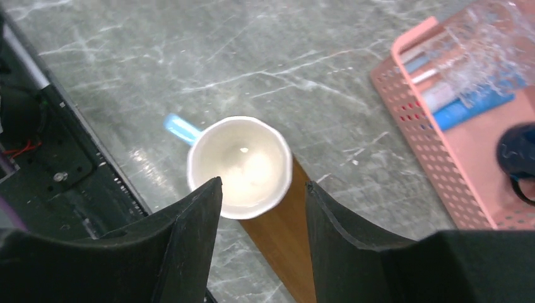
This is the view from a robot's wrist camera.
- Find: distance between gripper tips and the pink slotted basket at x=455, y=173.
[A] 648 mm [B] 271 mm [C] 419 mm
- B
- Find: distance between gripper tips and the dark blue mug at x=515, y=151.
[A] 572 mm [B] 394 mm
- B
